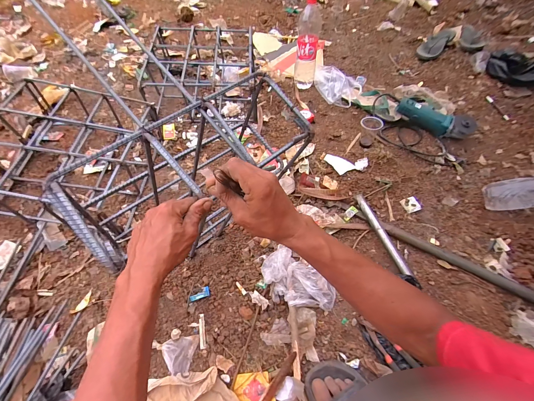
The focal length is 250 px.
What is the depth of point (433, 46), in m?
1.255
